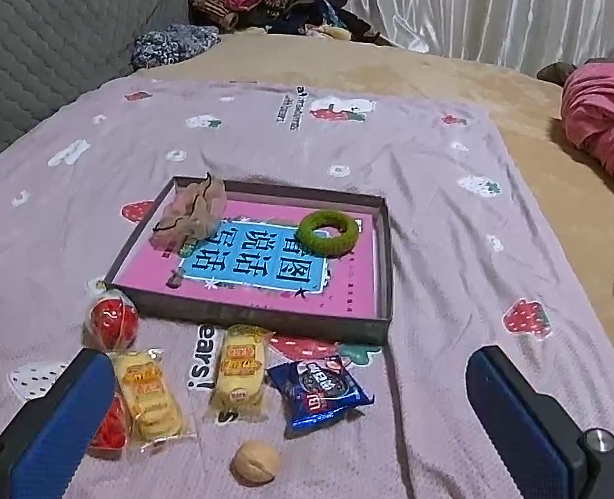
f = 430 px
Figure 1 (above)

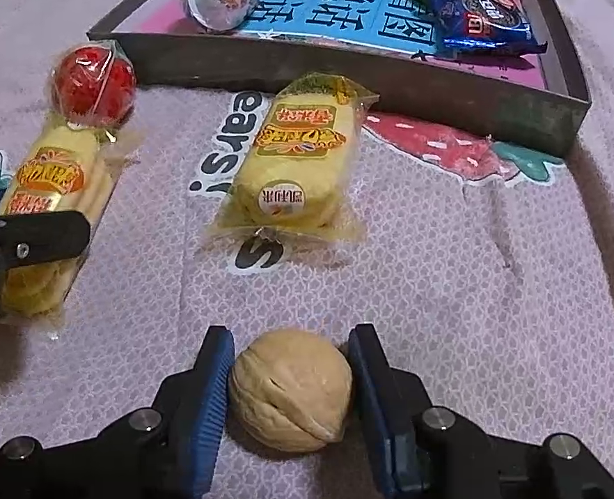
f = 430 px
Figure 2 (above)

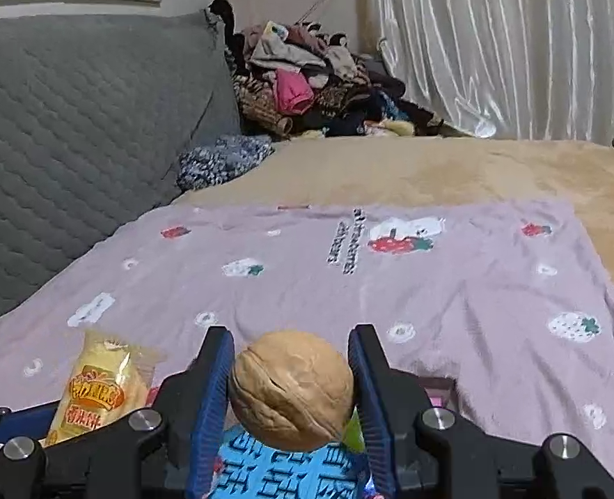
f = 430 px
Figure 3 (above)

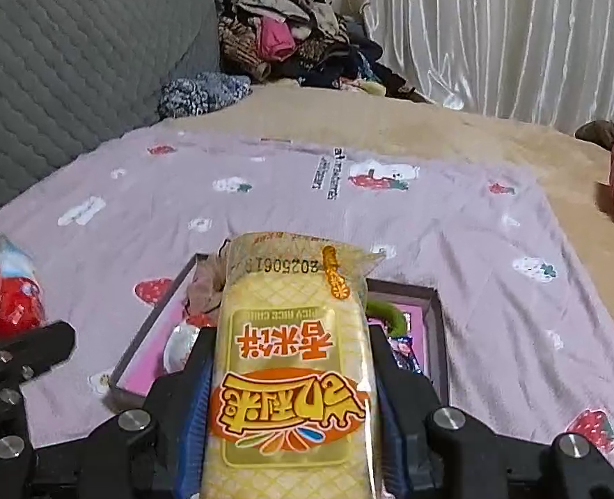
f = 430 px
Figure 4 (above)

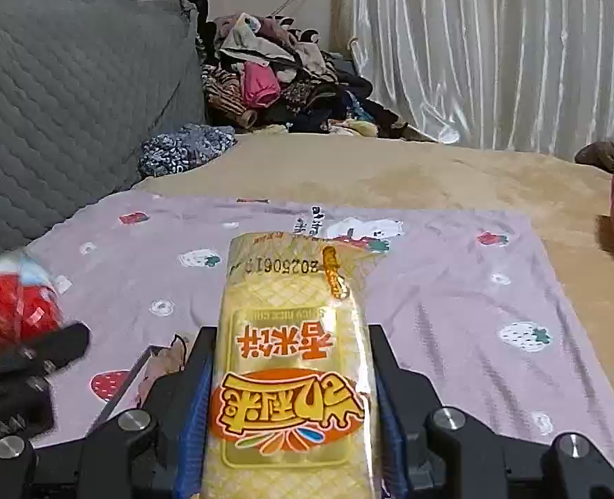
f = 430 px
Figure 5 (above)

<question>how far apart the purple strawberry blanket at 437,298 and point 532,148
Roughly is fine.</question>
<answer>226 cm</answer>
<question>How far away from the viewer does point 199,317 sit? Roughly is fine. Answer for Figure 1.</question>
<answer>43 cm</answer>
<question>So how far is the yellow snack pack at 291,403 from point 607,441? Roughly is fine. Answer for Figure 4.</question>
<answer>41 cm</answer>
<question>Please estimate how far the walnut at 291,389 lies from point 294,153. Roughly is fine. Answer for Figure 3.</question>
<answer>143 cm</answer>
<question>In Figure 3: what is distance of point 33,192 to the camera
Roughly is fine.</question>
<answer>77 cm</answer>
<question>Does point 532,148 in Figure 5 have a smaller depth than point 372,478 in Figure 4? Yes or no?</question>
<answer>no</answer>
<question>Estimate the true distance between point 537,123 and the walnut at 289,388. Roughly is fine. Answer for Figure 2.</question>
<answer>18 cm</answer>
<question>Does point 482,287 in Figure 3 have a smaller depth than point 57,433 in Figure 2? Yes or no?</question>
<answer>no</answer>
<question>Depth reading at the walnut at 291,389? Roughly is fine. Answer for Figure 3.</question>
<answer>10 cm</answer>
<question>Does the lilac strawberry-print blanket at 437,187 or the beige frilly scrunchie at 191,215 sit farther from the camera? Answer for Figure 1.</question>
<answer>the lilac strawberry-print blanket</answer>
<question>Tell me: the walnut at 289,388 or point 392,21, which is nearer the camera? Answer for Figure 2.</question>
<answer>the walnut at 289,388</answer>
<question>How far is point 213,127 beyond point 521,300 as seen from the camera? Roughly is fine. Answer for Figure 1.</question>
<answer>32 cm</answer>
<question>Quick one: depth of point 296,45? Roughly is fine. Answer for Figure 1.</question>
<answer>147 cm</answer>
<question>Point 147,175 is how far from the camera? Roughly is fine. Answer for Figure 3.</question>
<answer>114 cm</answer>
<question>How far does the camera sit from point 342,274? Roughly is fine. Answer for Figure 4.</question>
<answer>12 cm</answer>
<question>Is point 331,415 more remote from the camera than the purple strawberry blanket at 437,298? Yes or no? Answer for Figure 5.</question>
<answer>no</answer>
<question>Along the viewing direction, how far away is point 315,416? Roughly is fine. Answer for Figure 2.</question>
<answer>10 cm</answer>
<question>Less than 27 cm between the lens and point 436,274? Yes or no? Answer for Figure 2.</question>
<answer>yes</answer>
